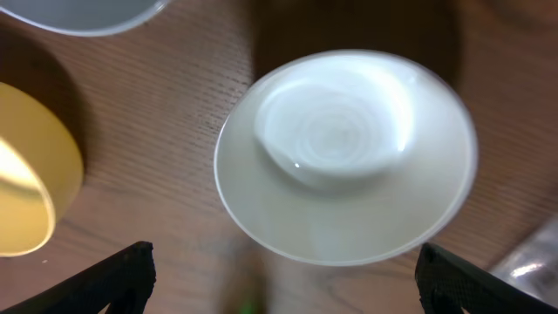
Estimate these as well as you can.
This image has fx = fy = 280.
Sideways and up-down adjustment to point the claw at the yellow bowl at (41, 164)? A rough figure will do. left by 129 mm; up by 2 mm
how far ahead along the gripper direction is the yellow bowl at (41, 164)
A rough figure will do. approx. 64 mm
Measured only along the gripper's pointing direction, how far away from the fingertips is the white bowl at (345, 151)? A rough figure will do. approx. 90 mm
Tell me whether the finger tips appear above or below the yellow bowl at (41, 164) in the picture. below
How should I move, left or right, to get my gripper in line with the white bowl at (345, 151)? right
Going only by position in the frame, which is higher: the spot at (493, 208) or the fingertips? the spot at (493, 208)
